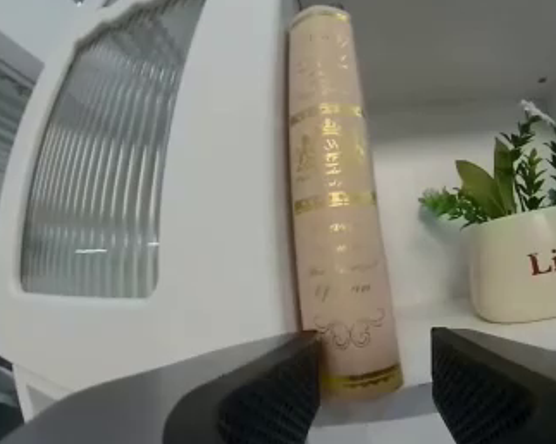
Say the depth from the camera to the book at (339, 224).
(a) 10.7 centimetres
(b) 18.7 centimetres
(a) 10.7 centimetres
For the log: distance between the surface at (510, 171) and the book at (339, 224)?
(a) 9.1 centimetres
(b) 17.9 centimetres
(b) 17.9 centimetres
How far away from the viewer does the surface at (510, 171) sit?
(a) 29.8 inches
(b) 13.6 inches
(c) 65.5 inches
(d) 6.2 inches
(d) 6.2 inches
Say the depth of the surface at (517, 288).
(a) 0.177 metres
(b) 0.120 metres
(b) 0.120 metres
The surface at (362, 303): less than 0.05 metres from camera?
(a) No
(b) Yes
(a) No
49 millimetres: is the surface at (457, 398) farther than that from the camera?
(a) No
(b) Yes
(b) Yes
